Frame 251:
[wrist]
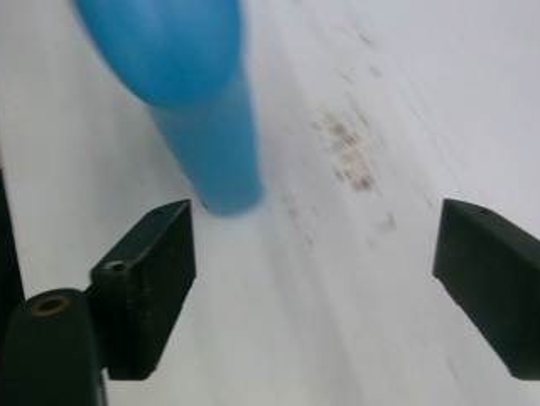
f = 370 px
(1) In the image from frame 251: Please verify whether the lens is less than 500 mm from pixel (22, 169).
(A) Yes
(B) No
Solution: (A) Yes
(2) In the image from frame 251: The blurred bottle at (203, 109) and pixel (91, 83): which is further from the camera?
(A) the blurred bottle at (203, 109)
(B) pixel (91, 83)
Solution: (B) pixel (91, 83)
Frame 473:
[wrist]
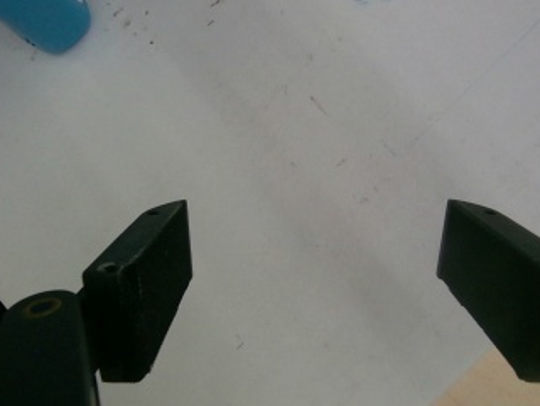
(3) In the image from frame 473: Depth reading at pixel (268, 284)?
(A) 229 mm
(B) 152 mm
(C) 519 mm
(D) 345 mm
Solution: (A) 229 mm
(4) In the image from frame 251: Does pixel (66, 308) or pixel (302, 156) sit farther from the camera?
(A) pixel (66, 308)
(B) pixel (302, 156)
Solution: (B) pixel (302, 156)
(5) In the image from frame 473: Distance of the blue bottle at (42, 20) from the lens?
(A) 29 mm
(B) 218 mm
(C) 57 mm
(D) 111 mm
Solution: (B) 218 mm
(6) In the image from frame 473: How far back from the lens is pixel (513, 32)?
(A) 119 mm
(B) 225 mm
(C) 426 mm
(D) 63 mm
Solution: (B) 225 mm
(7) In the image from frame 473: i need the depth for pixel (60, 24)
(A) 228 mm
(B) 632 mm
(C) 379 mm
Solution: (A) 228 mm
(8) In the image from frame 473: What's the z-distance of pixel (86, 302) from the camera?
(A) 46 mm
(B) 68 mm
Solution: (B) 68 mm
